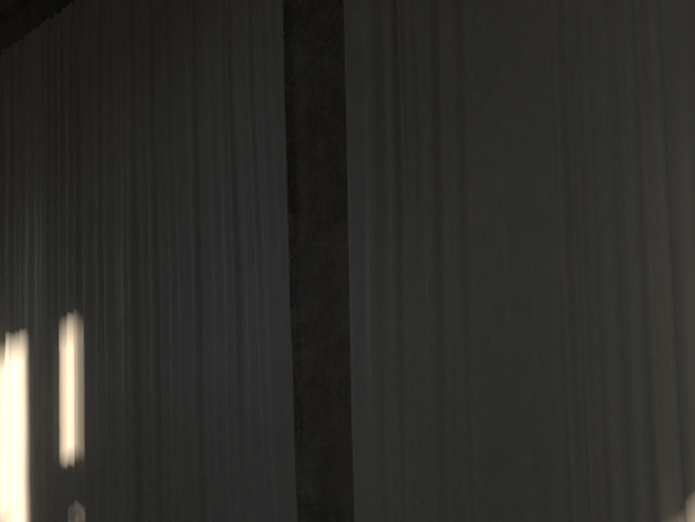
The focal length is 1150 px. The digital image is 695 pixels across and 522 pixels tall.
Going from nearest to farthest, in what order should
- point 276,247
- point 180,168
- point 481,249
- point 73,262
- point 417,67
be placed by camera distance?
point 481,249
point 417,67
point 276,247
point 180,168
point 73,262

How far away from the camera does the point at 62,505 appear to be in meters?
15.0

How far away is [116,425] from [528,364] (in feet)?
21.3

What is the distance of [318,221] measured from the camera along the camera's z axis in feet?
39.9

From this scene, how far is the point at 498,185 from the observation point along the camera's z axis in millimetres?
10185

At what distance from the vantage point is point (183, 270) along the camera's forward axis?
13.6 metres

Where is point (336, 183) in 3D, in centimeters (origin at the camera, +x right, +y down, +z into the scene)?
(-11, -77, 1204)

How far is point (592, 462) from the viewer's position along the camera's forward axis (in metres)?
8.94

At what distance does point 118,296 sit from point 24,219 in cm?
292

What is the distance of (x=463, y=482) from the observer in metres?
9.86

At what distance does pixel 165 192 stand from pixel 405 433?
507 centimetres

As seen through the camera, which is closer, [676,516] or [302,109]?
[676,516]

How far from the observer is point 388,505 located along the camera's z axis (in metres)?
10.6

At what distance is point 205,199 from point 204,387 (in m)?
2.16

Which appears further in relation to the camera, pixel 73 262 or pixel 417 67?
pixel 73 262

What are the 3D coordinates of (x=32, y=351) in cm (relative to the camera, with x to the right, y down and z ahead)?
(-440, 126, 1610)

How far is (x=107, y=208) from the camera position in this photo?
49.1ft

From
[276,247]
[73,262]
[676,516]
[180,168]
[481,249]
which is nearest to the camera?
[676,516]

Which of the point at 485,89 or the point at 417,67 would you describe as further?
the point at 417,67

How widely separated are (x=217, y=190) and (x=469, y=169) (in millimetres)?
3788

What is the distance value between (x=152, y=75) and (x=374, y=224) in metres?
4.69

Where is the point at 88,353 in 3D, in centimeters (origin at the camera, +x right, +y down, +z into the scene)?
(-335, 120, 1491)

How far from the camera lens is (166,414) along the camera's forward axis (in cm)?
1344
